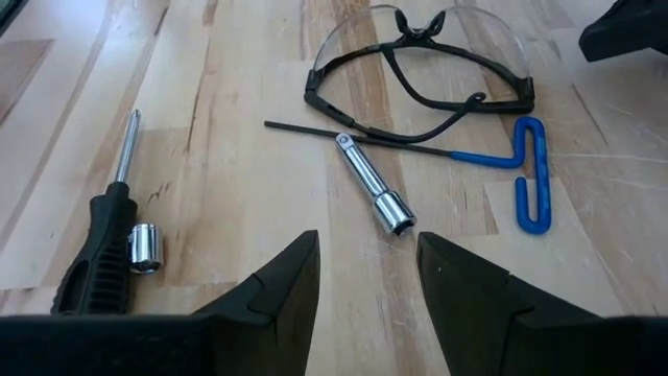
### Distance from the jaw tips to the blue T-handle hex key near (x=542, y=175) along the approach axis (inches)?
3.2 inches

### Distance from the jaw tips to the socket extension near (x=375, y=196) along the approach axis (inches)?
2.9 inches

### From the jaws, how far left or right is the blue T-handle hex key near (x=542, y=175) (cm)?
right by 10.3 centimetres

